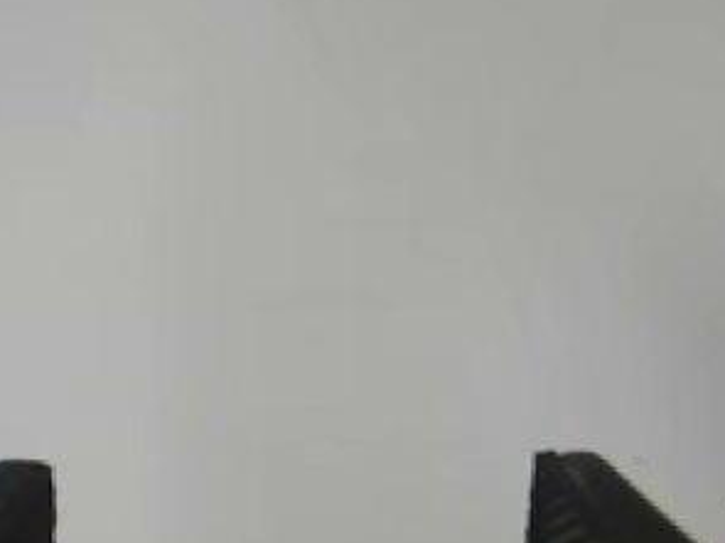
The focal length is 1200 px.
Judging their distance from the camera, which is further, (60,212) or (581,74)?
(581,74)

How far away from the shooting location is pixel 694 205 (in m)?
0.48

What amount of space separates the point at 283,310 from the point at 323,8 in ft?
0.50

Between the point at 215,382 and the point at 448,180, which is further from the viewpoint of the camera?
the point at 448,180

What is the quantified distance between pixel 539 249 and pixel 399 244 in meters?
0.05

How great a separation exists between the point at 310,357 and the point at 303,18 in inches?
6.38

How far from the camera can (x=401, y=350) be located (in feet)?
1.38

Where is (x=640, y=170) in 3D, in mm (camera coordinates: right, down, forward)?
(111, -40, 490)

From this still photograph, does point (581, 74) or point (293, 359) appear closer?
point (293, 359)

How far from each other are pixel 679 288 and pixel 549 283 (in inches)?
2.01

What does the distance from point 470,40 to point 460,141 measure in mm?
58

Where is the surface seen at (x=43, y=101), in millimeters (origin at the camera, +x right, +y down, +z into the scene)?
(-119, -63, 447)

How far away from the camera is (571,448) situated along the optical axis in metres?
0.41

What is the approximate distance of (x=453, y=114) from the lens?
1.594ft

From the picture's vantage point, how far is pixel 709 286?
0.46 meters

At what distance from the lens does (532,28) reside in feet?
1.73

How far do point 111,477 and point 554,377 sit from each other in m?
0.16

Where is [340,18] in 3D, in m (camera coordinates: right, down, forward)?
(-0.009, -0.105, 0.504)

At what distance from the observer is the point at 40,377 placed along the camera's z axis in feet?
1.25

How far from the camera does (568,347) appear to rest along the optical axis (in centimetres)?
43.4

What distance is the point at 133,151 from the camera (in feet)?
1.45
